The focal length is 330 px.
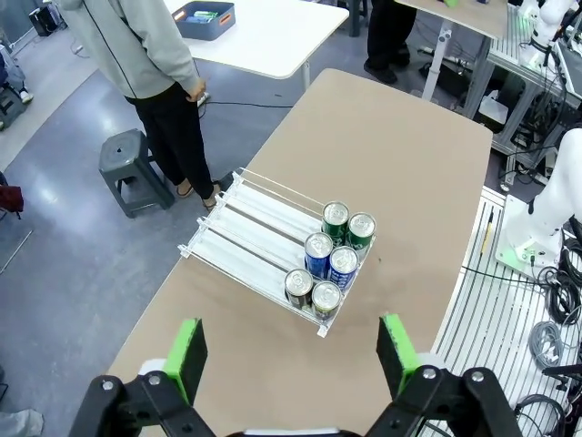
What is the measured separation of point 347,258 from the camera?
0.573 metres

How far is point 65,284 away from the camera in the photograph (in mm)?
1654

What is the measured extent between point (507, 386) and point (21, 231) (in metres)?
2.908

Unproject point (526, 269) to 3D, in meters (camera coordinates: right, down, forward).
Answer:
(0.697, 0.142, 0.792)

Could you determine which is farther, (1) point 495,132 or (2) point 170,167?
(1) point 495,132

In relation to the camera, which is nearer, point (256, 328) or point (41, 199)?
point (256, 328)

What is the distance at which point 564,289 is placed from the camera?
74.1 cm

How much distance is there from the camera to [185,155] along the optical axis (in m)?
1.388

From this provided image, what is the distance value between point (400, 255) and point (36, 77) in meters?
4.453

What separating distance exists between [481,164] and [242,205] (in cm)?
67.9

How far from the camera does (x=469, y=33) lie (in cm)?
268.8

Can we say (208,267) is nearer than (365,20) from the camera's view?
Yes

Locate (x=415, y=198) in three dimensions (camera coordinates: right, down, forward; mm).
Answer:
(307, -56, 781)

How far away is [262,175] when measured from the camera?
835mm

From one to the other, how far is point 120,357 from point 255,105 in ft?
6.480

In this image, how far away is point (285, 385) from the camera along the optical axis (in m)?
0.604

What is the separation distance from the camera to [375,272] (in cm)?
70.2

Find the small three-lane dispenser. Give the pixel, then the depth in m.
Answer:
(241, 228), 0.763 m
